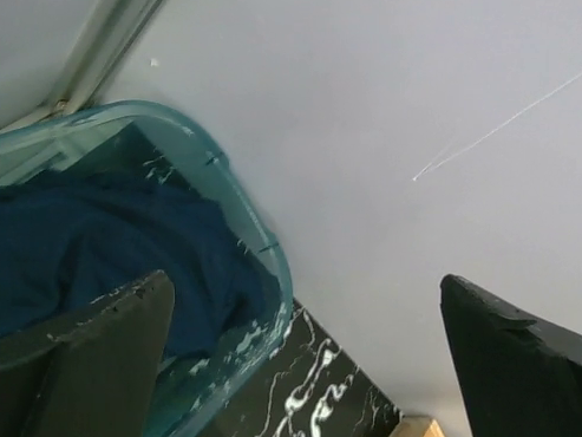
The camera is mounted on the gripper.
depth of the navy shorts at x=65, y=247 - 0.30 metres
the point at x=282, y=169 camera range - 0.43 metres
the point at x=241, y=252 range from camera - 0.44 metres
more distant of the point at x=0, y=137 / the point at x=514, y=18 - The point at x=0, y=137
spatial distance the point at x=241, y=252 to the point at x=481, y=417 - 0.34 metres
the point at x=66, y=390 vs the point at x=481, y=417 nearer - The point at x=66, y=390
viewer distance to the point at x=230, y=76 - 0.39 metres
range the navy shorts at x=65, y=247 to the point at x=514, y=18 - 0.31 metres
